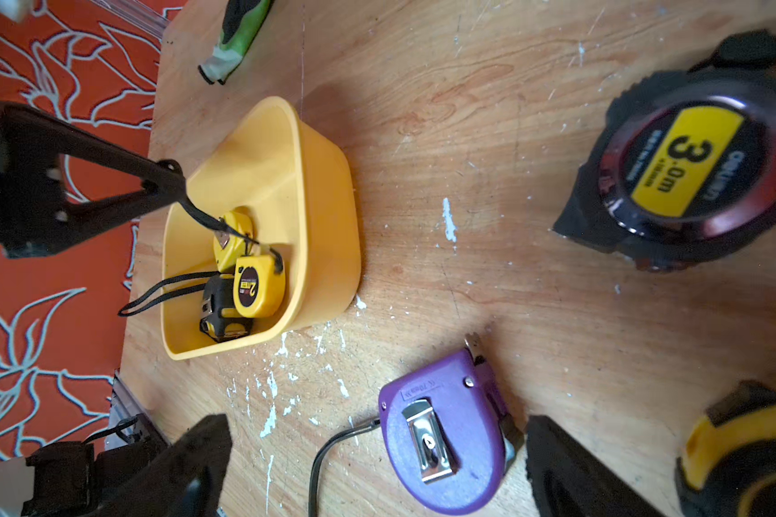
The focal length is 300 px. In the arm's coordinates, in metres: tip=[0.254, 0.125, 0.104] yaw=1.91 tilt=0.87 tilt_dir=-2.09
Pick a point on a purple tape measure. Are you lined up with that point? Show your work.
Purple tape measure: at (439, 437)
Where the gripper would land if lowered vertically: (466, 393)
Error right in the picture ≈ -0.013 m
Error up in the picture ≈ -0.021 m
Picture right, in the arm's axes = (cos(yaw), sin(yaw)) = (cos(1.91), sin(1.91)) = (-0.333, 0.943)
Picture up, in the arm's axes = (-sin(yaw), cos(yaw)) = (-0.943, -0.333)
Move = error right × picture right + error up × picture up = -0.013 × (-0.333, 0.943) + (-0.021) × (-0.943, -0.333) = (0.024, -0.005) m
Target = tip + move = (0.254, 0.125) + (0.024, -0.005) = (0.278, 0.120) m
Length of the move = √(0.024² + (-0.005)²) = 0.025 m
Lined up (within 0.02 m)? 0.025 ≥ 0.02, so no
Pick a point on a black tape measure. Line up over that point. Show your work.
Black tape measure: at (216, 303)
Where the gripper would land if lowered vertically: (466, 393)
Error right in the picture ≈ -0.252 m
Error up in the picture ≈ 0.042 m
Picture right, in the arm's axes = (cos(yaw), sin(yaw)) = (cos(1.91), sin(1.91)) = (-0.333, 0.943)
Picture up, in the arm's axes = (-sin(yaw), cos(yaw)) = (-0.943, -0.333)
Move = error right × picture right + error up × picture up = -0.252 × (-0.333, 0.943) + 0.042 × (-0.943, -0.333) = (0.044, -0.252) m
Target = tip + move = (0.254, 0.125) + (0.044, -0.252) = (0.298, -0.127) m
Length of the move = √(0.044² + (-0.252)²) = 0.256 m
Lined up before moving (within 0.02 m)? 0.256 ≥ 0.02, so no
